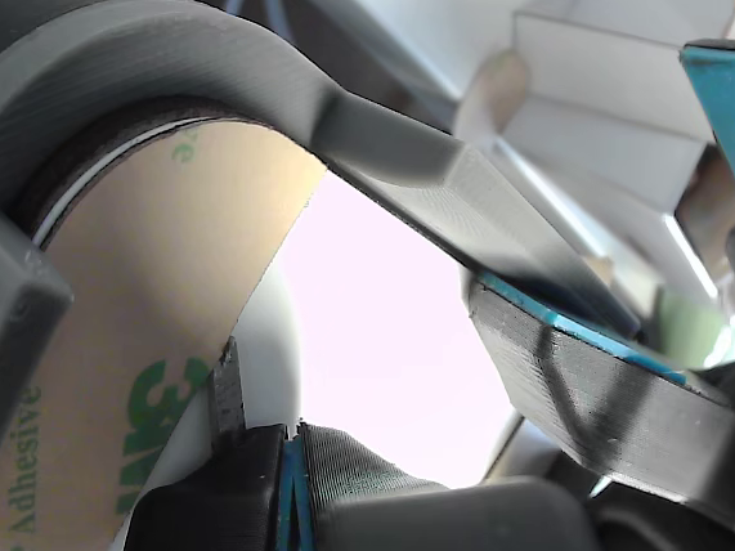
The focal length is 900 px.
Find the depth of pixel (59,228). Round it. Reply in plain English. -> From where the picture was taken, pixel (59,228) is about 8cm away.
How far is pixel (604,179) away from pixel (334,346)? Round it. Reply in plain English. -> The straight-line distance between pixel (604,179) and pixel (334,346) is 19cm.
depth of pixel (334,346)
Round it. Reply in plain English. -> The estimated depth of pixel (334,346) from the camera is 13cm.
Q: distance between pixel (251,53) and pixel (358,416)? Round it. Reply in plain English. -> The straight-line distance between pixel (251,53) and pixel (358,416) is 6cm.
Tell me the distance between the camera and pixel (144,278). Round it. Reply in plain English. -> Pixel (144,278) sits 9cm from the camera.
What distance is pixel (251,53) from the camera at? Round it. Reply in plain English. -> In this image, the depth of pixel (251,53) is roughly 10cm.
Pick the farther one: pixel (709,229) or pixel (358,416). Reply in plain English. -> Between pixel (709,229) and pixel (358,416), the object deeper in the scene is pixel (709,229).
